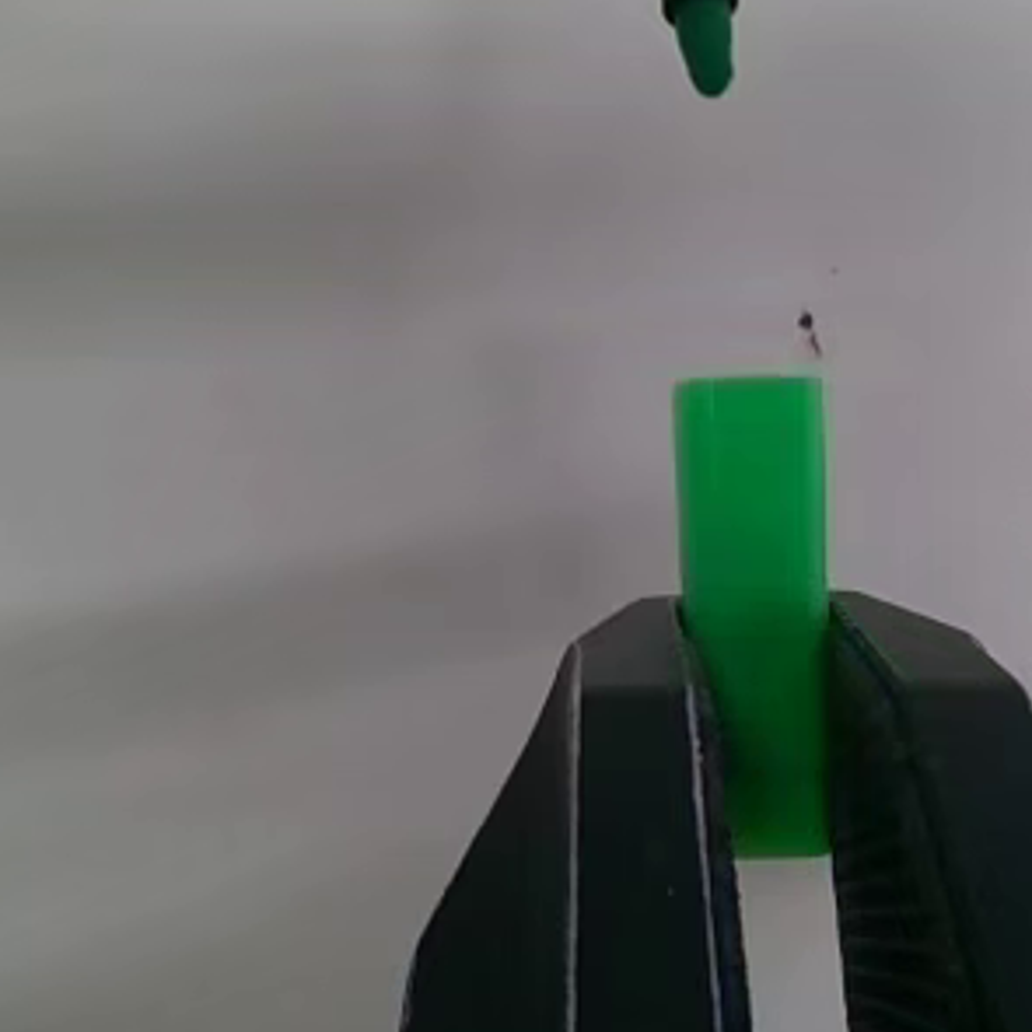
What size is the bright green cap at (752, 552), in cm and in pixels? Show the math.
Actual size ≈ 3.2 cm
Edges: (747, 378), (761, 853)
Size in the image = sqrt((761 - 747)^2 + (853 - 378)^2) = 475 px
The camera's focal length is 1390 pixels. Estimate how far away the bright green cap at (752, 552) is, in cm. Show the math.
Distance = focal length * actual size / size in the image = 1390 * 3.2 / 475 = 9.4 cm
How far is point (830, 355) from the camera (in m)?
0.181
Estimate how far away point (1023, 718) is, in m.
0.074
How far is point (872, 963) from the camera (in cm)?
7.5
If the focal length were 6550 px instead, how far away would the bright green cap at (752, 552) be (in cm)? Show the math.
Distance = focal length * actual size / size in the image = 6550 * 3.2 / 475 = 44.1 cm
